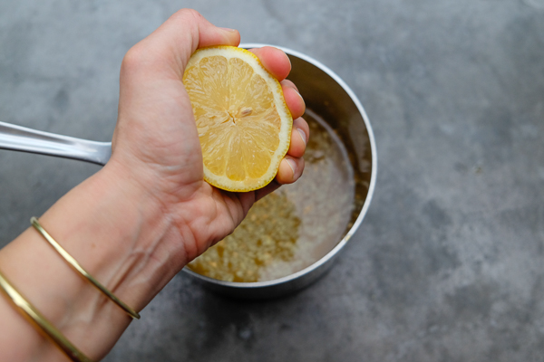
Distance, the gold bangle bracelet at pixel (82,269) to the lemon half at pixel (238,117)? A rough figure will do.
Best guess: 4 in.
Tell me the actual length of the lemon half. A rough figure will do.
3 in or so.
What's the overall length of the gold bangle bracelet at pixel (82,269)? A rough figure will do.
2 in end to end.
